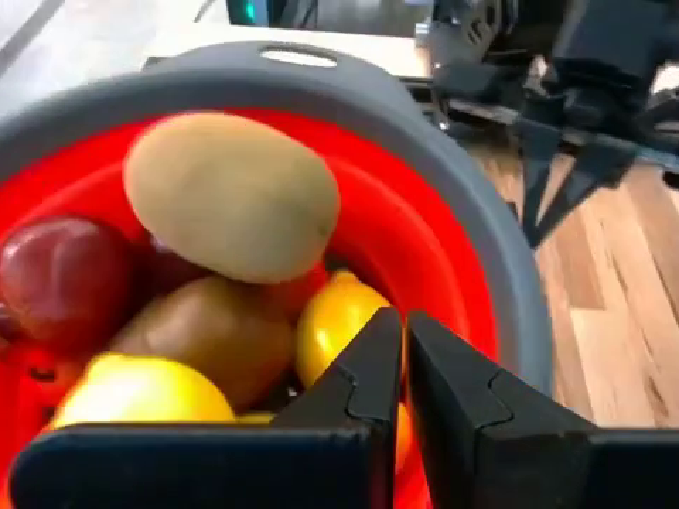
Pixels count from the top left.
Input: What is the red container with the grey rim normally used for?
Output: It is normally used for holding things such as food or for washing them.
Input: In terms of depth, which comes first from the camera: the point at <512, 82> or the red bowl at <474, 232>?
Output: The nearer one is the red bowl at <474, 232>.
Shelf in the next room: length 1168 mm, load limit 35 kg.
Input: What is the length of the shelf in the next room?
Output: 1168 mm
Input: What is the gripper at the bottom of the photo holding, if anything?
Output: It doesn't appear to be holding anything, as its fingers look closed together.
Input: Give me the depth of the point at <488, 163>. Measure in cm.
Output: Looks like 46 cm.
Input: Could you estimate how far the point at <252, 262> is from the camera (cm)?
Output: 14 cm or so.
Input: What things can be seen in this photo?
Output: Fruit-like items, a red and grey container, black gripper fingers, a wooden surface
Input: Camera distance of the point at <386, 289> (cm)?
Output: Maybe 19 cm.
